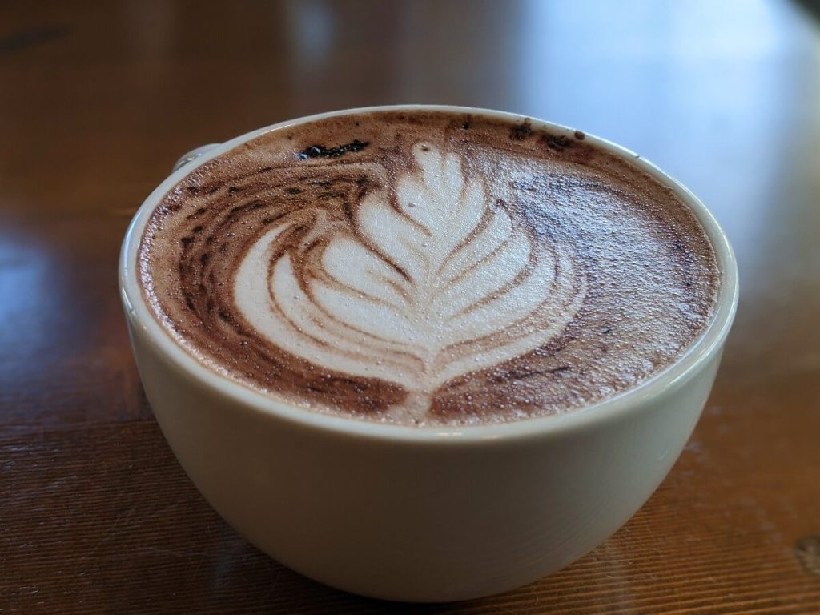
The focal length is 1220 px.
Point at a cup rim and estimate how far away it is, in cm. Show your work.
Location: (439, 434)
Opposite edges: (124, 301), (729, 320)
Span in pixels = √((729 − 124)² + (320 − 301)²) = 605 px
True span ≈ 11.0 cm
Depth = focal length × true span / span in pixels = 1220 × 11.0 / 605 = 22.2 cm
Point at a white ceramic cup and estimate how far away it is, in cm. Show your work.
Location: (420, 474)
Opposite edges: (169, 440), (671, 464)
Span in pixels = √((671 − 169)² + (464 − 440)²) = 503 px
True span ≈ 9.0 cm
Depth = focal length × true span / span in pixels = 1220 × 9.0 / 503 = 21.8 cm
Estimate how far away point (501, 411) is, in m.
0.217
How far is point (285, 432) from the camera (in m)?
0.210
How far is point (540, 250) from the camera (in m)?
0.265
